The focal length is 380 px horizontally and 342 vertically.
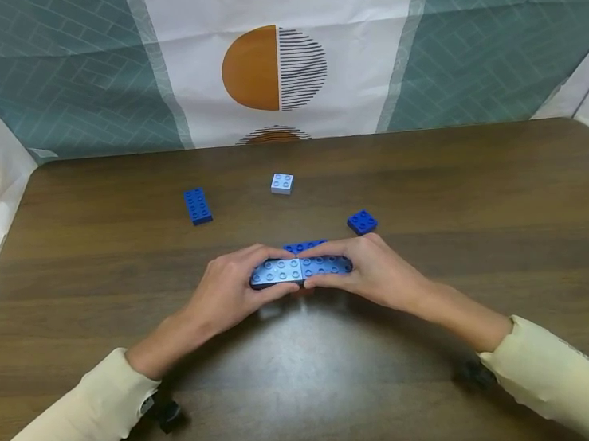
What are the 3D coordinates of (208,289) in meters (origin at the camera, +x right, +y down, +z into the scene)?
(-0.101, 0.089, 0.433)

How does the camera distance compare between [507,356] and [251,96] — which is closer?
[507,356]

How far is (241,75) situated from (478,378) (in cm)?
50.6

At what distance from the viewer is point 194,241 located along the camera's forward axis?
584 millimetres

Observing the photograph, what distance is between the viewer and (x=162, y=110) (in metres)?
0.58

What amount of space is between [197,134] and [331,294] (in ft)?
1.22

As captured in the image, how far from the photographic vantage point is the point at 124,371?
382mm

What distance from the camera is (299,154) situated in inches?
26.64

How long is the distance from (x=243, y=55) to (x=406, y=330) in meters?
0.47

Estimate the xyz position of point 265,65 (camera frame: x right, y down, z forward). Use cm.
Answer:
(-4.2, -24.6, 52.7)

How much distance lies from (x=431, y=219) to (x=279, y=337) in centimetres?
29.6

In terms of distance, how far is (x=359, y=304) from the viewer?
531mm

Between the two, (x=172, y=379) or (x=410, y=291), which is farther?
(x=172, y=379)

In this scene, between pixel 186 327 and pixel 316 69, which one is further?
pixel 316 69

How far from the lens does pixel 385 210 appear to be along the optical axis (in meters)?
0.60

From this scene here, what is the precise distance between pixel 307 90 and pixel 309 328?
386 mm

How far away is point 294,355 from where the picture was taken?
493 mm

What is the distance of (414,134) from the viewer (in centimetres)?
68.9

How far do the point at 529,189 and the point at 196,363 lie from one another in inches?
22.15

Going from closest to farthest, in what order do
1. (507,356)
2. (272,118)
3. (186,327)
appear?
(507,356), (186,327), (272,118)

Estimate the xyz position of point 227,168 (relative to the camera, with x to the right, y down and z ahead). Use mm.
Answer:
(-121, -103, 664)

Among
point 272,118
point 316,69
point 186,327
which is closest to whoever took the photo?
point 186,327

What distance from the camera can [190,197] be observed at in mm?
600
